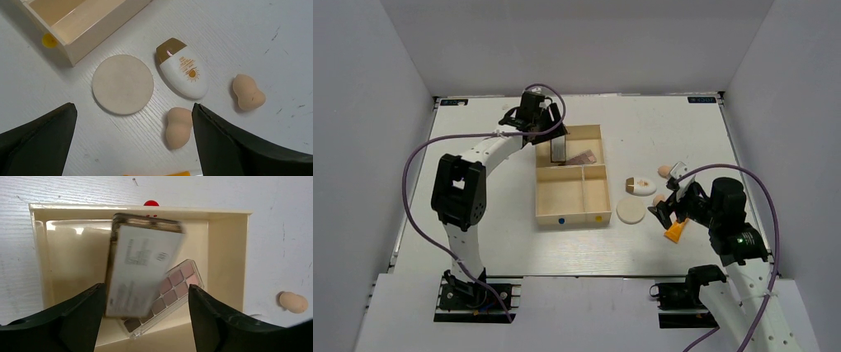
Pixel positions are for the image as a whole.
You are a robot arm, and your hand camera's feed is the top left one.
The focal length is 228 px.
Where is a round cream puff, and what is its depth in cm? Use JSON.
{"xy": [123, 83], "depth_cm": 32.6}
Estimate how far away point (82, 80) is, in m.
0.33
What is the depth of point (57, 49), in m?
0.33
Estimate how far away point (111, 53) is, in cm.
34.6
